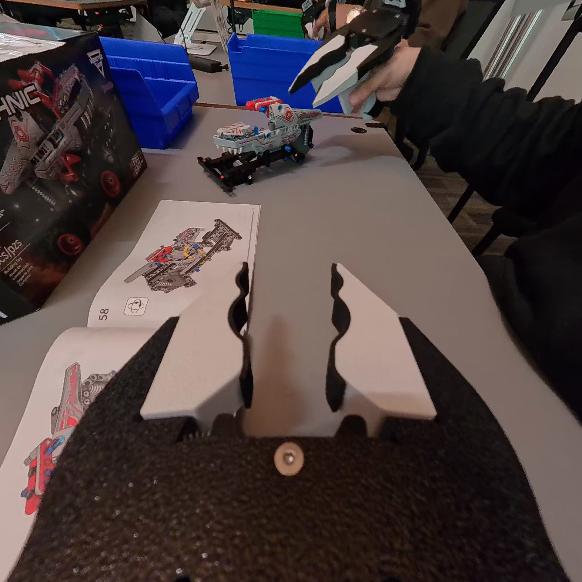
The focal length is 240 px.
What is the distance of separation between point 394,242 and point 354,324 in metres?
0.243

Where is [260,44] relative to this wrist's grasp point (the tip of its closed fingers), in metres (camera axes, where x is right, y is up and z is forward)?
(-0.079, 0.622, 0.477)

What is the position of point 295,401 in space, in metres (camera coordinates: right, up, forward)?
(0.003, -0.080, 0.176)

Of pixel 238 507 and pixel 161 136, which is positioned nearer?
pixel 238 507

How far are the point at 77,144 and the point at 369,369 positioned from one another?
32.8 centimetres

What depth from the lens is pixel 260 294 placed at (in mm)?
235

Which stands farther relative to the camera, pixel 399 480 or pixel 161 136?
pixel 161 136

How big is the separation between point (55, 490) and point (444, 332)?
0.837 feet

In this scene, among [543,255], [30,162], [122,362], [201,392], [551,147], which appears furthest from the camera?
[551,147]

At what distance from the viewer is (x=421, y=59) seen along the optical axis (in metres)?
0.345

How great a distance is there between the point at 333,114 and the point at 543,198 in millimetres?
459

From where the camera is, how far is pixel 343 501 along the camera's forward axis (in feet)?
0.145

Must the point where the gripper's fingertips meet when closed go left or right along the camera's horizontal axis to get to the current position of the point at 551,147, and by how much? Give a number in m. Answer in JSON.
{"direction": "right", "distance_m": 0.345}

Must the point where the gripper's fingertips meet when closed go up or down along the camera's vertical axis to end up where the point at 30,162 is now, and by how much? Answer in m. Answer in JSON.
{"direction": "up", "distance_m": 0.088}

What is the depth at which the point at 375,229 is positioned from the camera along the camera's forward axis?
313mm

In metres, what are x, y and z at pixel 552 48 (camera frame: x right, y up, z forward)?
(2.459, 2.280, 2.297)

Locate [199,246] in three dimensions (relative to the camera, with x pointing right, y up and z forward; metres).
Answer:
(-0.101, 0.049, 0.269)

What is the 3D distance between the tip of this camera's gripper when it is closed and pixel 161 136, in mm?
393

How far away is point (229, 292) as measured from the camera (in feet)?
0.351

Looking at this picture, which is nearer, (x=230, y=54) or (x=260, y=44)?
(x=230, y=54)

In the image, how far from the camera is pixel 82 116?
24.2 cm

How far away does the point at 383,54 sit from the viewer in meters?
0.304

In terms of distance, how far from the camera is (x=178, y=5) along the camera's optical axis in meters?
2.944

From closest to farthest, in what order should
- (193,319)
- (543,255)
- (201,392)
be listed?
1. (201,392)
2. (193,319)
3. (543,255)

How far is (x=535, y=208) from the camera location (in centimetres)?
36.2

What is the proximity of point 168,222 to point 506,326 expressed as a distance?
0.374m

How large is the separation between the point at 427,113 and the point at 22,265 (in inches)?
20.56
